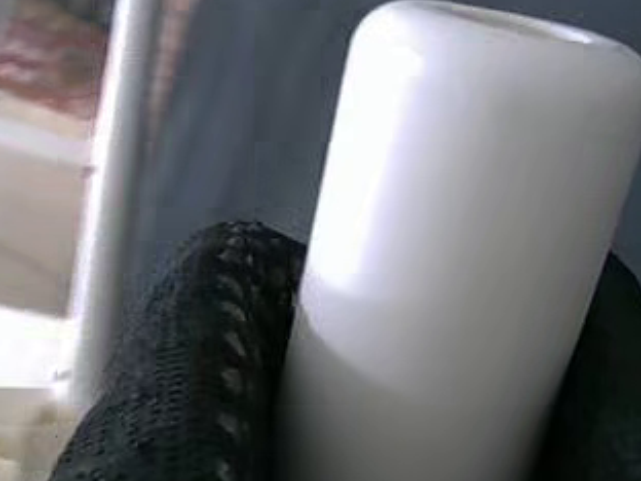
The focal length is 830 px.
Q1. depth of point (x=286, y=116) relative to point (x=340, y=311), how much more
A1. 34.4 centimeters

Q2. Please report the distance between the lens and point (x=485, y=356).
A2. 7.0 centimeters

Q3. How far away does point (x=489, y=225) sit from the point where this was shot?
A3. 6.7 centimeters

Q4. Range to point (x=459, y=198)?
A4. 6.7 centimeters

